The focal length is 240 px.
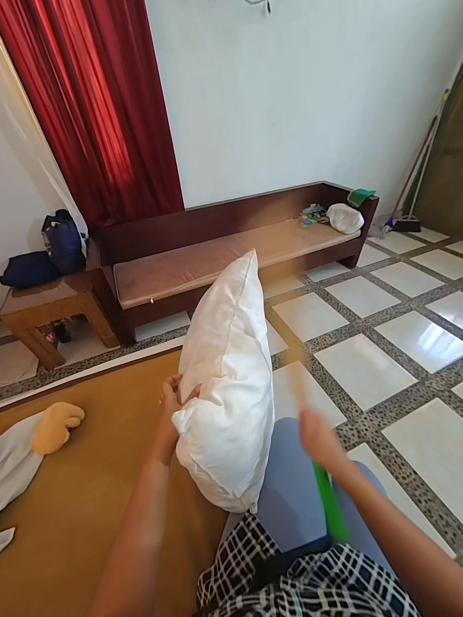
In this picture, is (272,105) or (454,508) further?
(272,105)

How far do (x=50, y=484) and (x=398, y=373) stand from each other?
1.574 metres

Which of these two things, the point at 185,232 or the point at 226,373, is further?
the point at 185,232

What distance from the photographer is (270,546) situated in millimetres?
426

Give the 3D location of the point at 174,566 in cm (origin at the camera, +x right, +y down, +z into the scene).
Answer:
(-11.3, 50.9, 46.4)

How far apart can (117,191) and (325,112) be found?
5.654 ft

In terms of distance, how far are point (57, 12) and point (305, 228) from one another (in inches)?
73.54

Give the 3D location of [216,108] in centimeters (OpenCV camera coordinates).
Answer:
(-11.1, -147.1, 173.5)

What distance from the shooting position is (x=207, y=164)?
1.980m

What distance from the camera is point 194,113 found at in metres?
1.705

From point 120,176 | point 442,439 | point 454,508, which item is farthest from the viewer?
point 120,176

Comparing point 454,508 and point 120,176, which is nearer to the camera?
point 454,508

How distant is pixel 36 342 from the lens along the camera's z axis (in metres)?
1.420

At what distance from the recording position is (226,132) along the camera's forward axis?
1.861 m

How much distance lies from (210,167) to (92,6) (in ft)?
3.454

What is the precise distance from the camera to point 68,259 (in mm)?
1396

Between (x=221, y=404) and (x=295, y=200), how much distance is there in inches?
87.96

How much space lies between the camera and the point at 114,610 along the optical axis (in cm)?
29.5

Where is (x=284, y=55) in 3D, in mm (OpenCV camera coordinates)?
(362, -1732, 1614)

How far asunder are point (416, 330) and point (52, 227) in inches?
95.25

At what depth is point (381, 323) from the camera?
1665 mm

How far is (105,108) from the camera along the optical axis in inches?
50.82

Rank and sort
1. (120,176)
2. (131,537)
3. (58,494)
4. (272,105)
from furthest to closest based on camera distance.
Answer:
(272,105) > (120,176) > (58,494) > (131,537)
